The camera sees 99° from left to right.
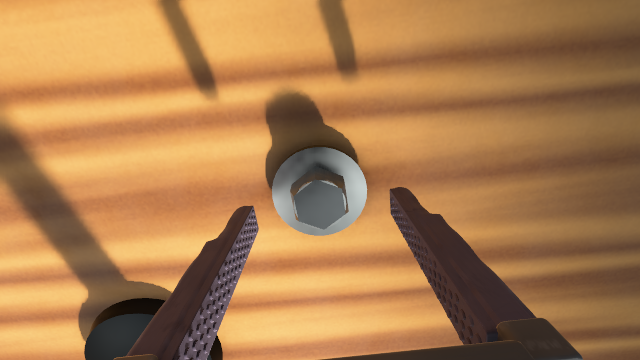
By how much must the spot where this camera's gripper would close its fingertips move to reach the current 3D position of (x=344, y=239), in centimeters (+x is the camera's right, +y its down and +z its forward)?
(1.8, 2.9, 5.2)

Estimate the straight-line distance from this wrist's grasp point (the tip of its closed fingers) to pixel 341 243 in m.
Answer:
0.064

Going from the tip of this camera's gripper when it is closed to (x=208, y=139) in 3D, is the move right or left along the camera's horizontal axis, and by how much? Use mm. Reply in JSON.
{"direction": "left", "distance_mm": 79}

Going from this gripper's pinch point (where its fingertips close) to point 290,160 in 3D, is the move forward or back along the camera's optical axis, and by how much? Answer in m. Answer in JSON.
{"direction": "forward", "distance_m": 0.022}

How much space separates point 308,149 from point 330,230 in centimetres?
6.4

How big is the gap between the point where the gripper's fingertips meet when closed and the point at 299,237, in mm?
60

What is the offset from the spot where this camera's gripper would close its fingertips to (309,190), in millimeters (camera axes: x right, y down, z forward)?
(-8, -11, 8)

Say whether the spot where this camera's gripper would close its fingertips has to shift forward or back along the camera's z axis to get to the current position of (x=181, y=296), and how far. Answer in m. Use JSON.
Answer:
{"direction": "back", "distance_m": 0.072}

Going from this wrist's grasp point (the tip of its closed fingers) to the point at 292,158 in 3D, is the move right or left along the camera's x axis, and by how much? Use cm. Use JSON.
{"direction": "left", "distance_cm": 2.0}

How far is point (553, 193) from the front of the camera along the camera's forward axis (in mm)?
208

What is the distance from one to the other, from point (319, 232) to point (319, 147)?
6.5 cm

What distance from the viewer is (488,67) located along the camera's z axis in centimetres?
17.9

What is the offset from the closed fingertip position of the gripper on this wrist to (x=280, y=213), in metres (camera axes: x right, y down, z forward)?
(-0.030, 0.007, 0.035)

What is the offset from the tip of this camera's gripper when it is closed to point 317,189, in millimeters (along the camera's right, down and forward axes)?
(-3, -12, 8)

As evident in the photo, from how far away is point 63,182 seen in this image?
201 millimetres

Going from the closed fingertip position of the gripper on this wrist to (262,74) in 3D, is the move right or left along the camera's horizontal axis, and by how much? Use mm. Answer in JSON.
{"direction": "left", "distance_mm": 39}

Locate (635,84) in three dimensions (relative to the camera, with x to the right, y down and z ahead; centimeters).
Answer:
(21.0, -6.3, 18.4)

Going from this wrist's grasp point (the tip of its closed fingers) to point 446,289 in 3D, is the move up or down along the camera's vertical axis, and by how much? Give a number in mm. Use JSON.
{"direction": "down", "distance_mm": 19}

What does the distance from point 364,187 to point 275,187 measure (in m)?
0.063

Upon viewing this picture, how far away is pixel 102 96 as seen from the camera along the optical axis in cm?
18.2
